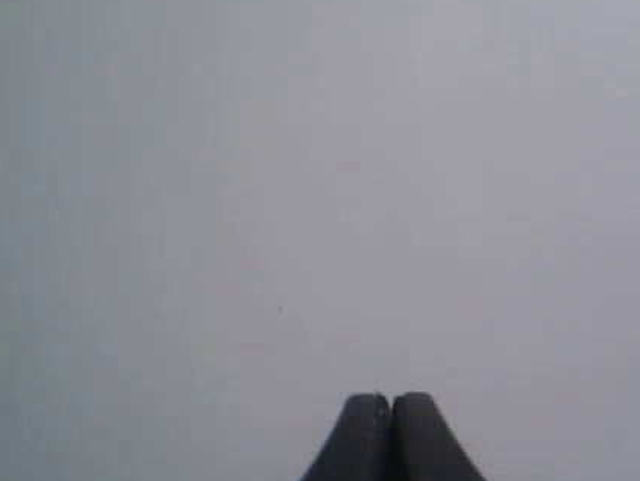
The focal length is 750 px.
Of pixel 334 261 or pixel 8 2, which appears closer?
pixel 334 261

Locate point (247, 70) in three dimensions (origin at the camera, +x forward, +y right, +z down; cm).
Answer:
(36.9, -3.5, -8.3)

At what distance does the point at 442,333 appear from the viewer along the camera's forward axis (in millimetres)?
344

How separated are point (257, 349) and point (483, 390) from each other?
0.108m

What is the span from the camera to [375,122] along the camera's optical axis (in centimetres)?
35.6

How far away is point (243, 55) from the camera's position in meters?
0.370

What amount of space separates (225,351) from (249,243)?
53mm

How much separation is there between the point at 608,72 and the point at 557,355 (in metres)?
0.132

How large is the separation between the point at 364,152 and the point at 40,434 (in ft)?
0.684

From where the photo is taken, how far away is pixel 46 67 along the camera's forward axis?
38.9 cm

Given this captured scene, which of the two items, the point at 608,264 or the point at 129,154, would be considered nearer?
the point at 608,264

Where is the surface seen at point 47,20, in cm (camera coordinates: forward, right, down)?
(39.1, -13.5, -11.0)

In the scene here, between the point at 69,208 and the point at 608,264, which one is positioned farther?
the point at 69,208

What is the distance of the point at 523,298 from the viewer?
1.107 ft

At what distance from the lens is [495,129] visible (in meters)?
0.344

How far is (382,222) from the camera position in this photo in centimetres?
35.2

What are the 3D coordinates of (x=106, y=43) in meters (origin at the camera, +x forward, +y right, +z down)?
(0.384, -0.105, -0.098)

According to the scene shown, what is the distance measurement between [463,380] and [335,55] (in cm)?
16.6

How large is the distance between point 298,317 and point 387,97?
0.372ft

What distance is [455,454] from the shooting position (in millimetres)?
94

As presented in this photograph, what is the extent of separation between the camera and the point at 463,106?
0.348m
